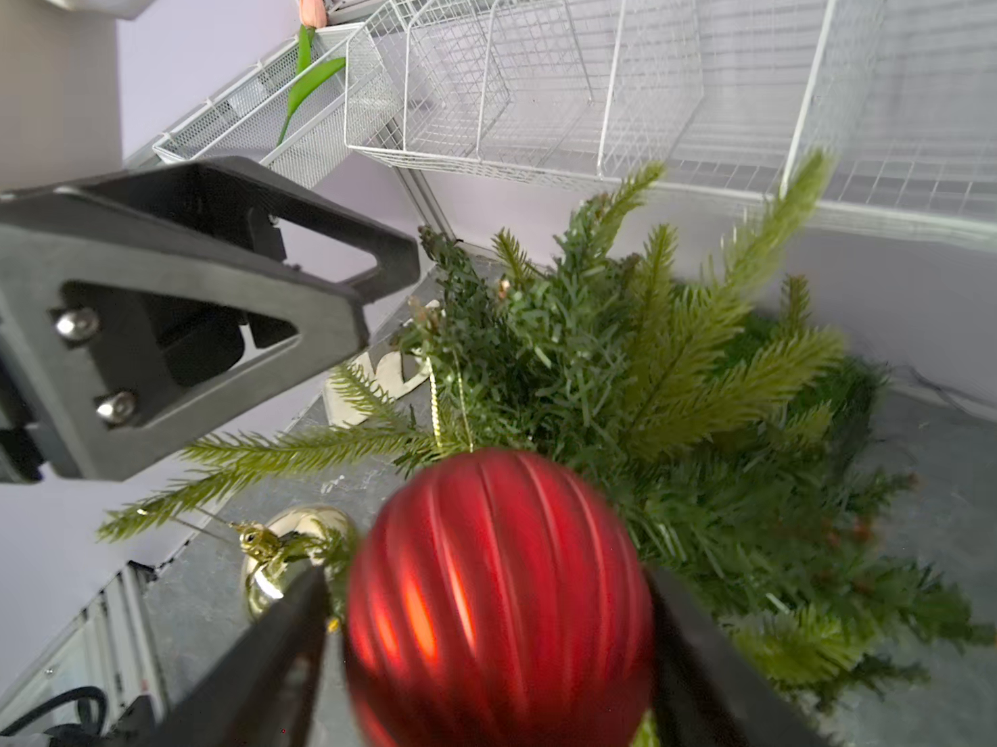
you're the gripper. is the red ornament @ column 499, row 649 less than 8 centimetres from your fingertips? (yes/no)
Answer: Yes.
